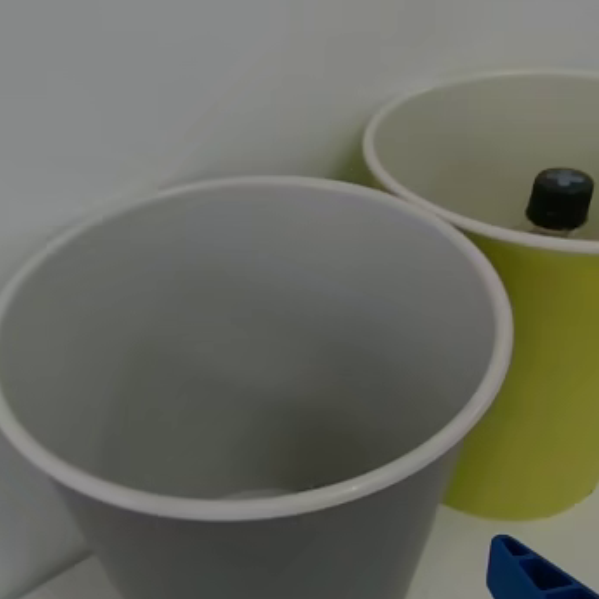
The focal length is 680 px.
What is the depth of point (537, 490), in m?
0.425
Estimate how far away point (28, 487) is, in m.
0.401
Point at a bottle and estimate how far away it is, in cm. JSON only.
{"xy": [554, 200], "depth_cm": 34.7}
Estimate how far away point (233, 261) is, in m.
0.352
